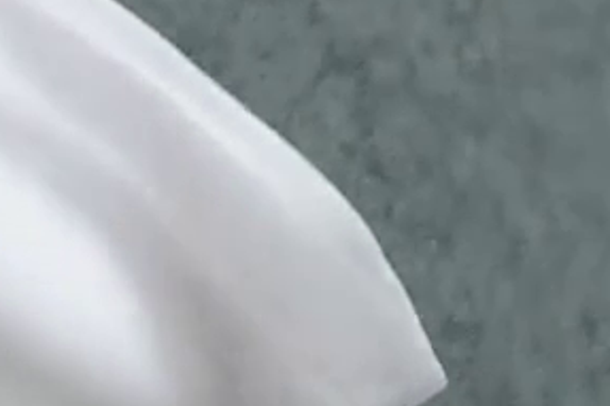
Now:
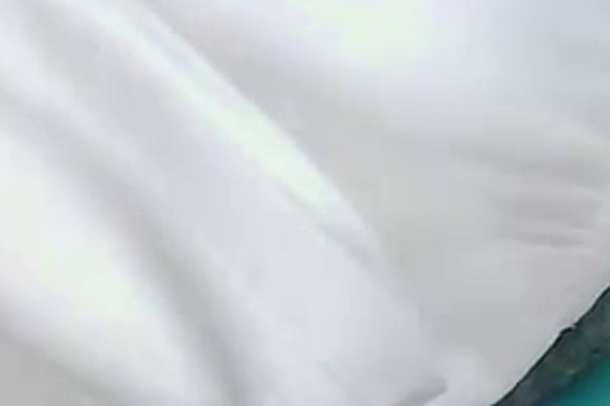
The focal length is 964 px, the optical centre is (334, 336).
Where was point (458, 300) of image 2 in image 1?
out of view
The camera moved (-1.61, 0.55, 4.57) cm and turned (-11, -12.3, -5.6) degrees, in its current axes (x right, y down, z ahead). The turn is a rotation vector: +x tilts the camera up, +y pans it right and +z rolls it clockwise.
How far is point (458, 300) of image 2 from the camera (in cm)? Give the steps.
In image 1: out of view, so can't triangulate
Depth ≈ 17.4 cm
